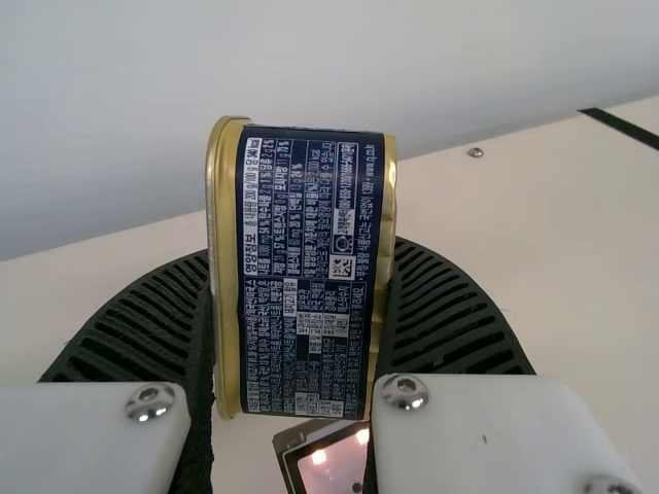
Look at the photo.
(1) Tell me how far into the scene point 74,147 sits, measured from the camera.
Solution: 0.305 m.
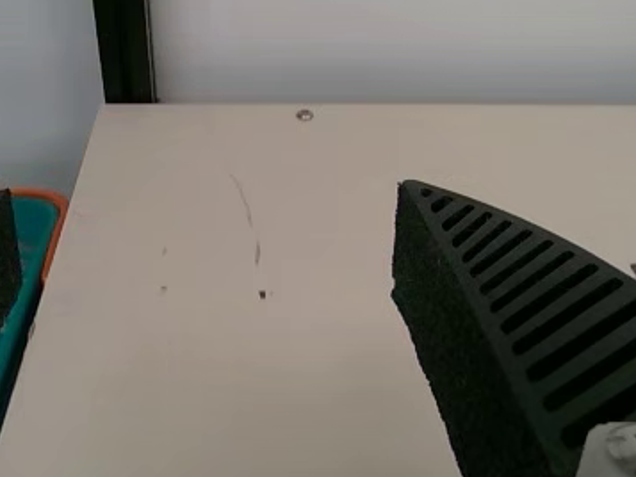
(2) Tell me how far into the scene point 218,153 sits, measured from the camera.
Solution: 0.512 m.
